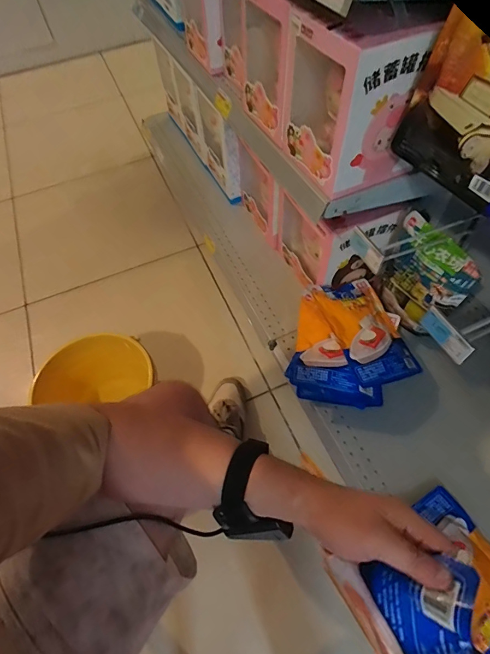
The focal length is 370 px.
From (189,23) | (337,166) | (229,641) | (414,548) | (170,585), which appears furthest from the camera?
(189,23)

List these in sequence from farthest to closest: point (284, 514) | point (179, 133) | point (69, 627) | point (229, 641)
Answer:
point (179, 133)
point (229, 641)
point (69, 627)
point (284, 514)

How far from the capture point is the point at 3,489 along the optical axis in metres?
0.234

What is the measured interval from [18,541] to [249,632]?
2.305ft

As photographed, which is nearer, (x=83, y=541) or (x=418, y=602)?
(x=418, y=602)

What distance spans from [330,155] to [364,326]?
374mm

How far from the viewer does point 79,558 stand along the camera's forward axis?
1.262 ft

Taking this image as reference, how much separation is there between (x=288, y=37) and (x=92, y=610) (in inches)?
31.46

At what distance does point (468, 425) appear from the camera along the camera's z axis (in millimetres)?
808

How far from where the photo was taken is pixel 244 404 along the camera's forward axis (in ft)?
3.152

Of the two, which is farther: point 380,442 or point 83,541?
point 380,442

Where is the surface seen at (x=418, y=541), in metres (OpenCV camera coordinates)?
(0.136, 0.168, 0.295)

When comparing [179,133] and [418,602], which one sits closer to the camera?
[418,602]

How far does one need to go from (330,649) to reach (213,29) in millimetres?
1320

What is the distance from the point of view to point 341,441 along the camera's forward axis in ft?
2.638

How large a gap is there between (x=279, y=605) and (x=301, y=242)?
0.841m

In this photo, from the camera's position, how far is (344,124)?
53.8 cm

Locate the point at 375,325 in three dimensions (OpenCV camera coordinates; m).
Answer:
(0.288, -0.002, 0.827)

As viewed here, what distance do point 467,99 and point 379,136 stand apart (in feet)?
0.438

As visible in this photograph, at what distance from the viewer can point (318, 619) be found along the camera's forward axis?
0.746 meters

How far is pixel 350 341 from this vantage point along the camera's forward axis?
0.795 metres

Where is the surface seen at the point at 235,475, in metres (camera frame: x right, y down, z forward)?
(-0.009, 0.136, 0.343)

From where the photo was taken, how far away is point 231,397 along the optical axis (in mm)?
955
